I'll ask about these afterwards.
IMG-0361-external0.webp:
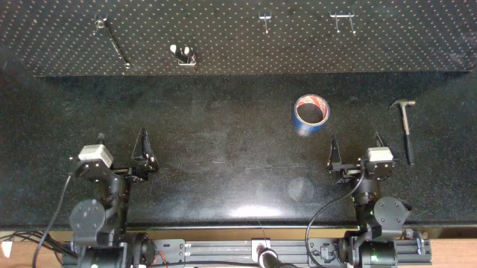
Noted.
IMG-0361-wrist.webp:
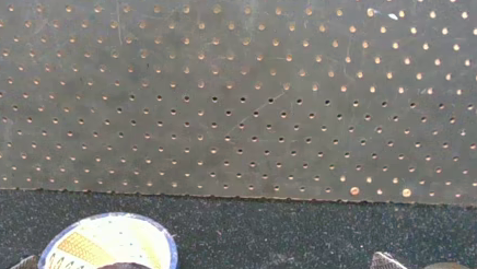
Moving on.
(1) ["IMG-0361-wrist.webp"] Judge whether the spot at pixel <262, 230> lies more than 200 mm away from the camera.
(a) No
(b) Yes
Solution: (b)
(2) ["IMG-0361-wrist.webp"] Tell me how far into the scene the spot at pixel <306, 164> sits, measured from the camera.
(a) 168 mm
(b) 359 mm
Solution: (b)
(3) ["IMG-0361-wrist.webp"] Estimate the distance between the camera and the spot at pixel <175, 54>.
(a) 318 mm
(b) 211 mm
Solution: (a)
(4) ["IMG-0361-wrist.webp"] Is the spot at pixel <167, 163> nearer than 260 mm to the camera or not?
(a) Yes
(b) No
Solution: (b)
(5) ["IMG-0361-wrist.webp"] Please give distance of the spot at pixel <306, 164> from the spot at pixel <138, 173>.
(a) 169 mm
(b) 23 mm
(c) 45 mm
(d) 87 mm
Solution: (a)
